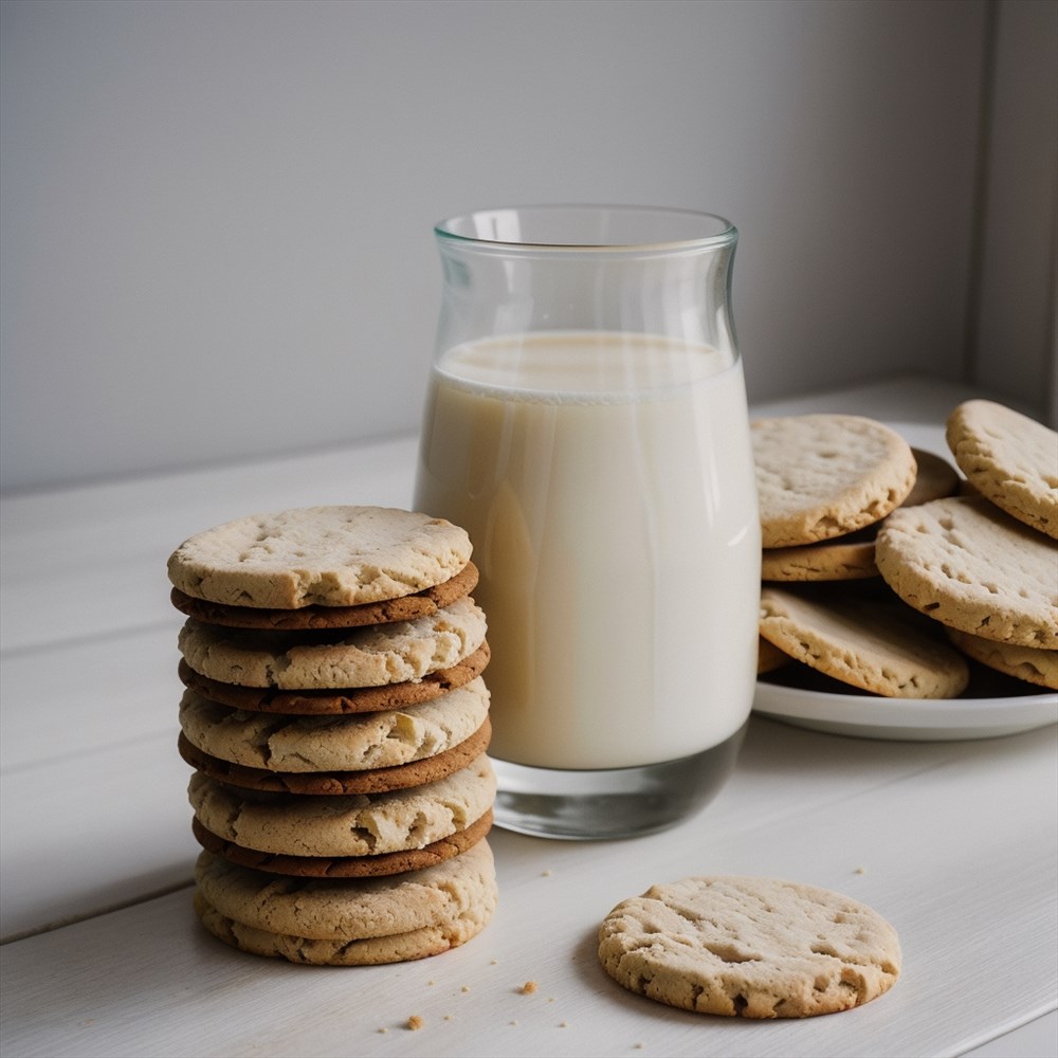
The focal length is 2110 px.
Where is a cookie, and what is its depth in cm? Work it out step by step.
Location: (340, 696)
Opposite edges: (185, 686), (484, 671)
Size in pixels = √((484 − 185)² + (686 − 671)²) = 299 px
Real size ≈ 5.8 cm
Depth = focal length × real size ÷ size in pixels = 2110 × 5.8 ÷ 299 = 40.9 cm
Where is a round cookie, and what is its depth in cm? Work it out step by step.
Location: (340, 778)
Opposite edges: (187, 763), (488, 746)
Size in pixels = √((488 − 187)² + (763 − 746)²) = 301 px
Real size ≈ 5.9 cm
Depth = focal length × real size ÷ size in pixels = 2110 × 5.9 ÷ 301 = 41.4 cm
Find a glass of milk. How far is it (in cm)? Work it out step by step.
Location: (601, 506)
Opposite edges: (571, 205), (626, 836)
Size in pixels = √((626 − 571)² + (836 − 205)²) = 633 px
Real size ≈ 13.8 cm
Depth = focal length × real size ÷ size in pixels = 2110 × 13.8 ÷ 633 = 46.0 cm
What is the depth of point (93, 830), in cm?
48.9
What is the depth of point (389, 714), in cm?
41.4
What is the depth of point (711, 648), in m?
0.468
